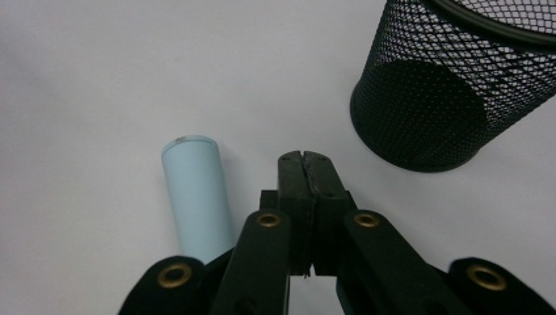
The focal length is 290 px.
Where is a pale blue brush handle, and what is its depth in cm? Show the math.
Location: (193, 173)
Edges: (172, 204), (226, 193)
Span in the image = √((226 - 172)² + (204 - 193)²) = 55 px
Real span ≈ 2.7 cm
Depth = focal length · real span / span in the image = 290 · 2.7 / 55 = 14.2 cm
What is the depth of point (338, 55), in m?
0.208
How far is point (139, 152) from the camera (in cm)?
17.7
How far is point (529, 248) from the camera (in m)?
0.145
